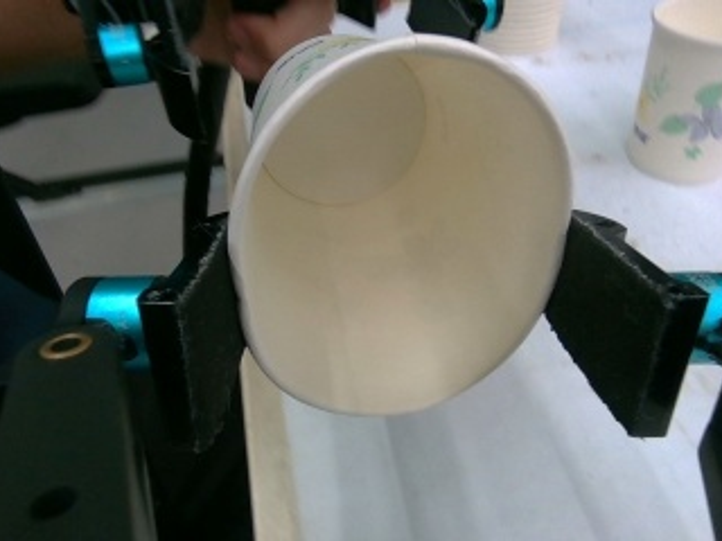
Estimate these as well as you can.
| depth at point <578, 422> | 183 mm |
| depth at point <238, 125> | 357 mm |
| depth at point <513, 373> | 200 mm |
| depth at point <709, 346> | 76 mm |
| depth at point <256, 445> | 188 mm |
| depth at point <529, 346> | 208 mm |
